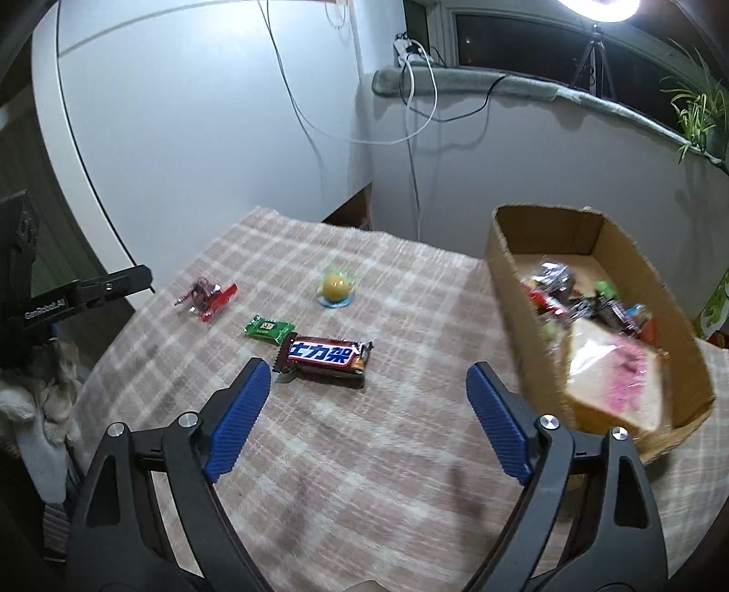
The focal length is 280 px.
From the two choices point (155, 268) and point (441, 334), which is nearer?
point (441, 334)

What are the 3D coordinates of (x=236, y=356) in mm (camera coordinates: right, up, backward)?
(-118, -63, -232)

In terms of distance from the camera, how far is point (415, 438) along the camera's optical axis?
0.170 metres

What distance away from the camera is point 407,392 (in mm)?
195

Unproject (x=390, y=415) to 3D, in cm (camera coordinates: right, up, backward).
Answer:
(1.7, -9.1, -18.5)

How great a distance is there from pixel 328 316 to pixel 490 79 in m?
0.556

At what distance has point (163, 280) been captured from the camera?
338mm

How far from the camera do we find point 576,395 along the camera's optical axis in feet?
0.427

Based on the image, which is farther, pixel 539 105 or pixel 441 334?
pixel 539 105

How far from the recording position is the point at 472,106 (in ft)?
1.576

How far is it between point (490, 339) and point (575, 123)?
0.513 metres

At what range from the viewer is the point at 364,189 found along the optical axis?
775mm

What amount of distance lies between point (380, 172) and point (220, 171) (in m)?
0.465

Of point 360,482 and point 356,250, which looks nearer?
point 360,482

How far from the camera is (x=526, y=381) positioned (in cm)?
17.9

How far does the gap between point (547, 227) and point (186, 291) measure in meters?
0.439

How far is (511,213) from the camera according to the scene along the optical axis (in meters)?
0.255
